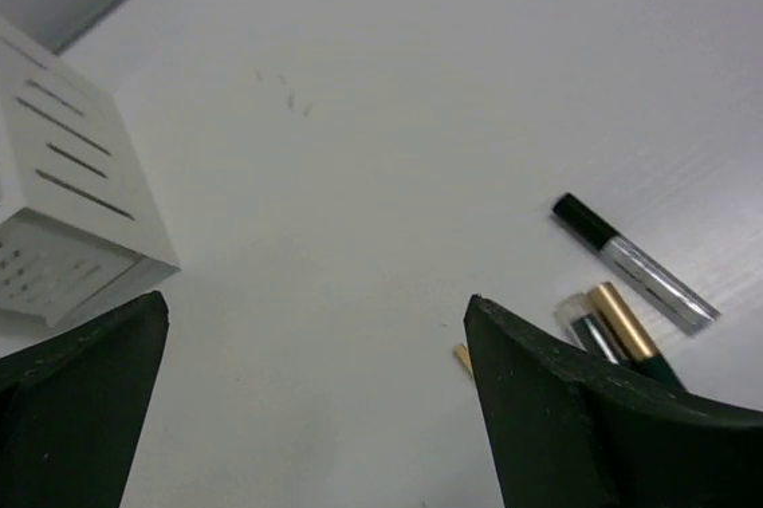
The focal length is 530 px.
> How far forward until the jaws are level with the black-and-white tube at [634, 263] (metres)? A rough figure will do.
roughly 0.08 metres
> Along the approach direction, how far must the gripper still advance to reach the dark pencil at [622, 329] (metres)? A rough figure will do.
roughly 0.04 metres
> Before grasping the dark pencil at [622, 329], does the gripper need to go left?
nope
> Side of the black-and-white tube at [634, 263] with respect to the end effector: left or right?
right
